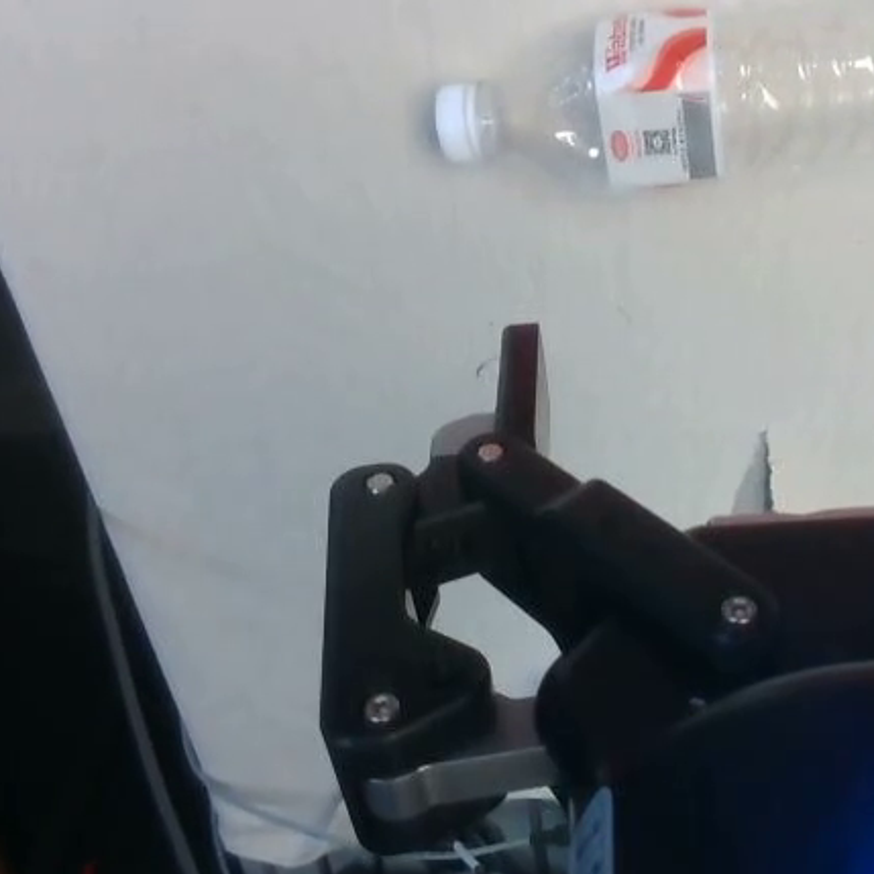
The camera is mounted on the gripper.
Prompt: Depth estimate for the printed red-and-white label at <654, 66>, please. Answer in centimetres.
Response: 49.6 centimetres

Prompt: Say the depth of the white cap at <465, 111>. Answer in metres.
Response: 0.526 metres

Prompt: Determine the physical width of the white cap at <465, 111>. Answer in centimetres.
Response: 2.5 centimetres

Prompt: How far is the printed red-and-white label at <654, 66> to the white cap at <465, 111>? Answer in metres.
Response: 0.085 metres

